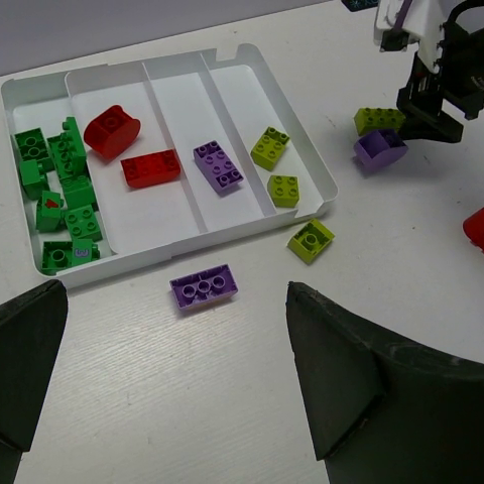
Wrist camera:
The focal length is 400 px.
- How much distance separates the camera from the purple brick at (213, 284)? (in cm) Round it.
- 40 cm
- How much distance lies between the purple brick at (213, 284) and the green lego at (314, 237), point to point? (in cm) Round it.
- 13 cm
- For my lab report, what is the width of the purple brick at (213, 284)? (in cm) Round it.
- 3 cm
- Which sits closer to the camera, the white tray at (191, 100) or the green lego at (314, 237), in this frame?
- the green lego
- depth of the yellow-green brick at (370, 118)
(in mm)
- 518 mm
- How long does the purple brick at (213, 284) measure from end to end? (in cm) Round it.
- 6 cm
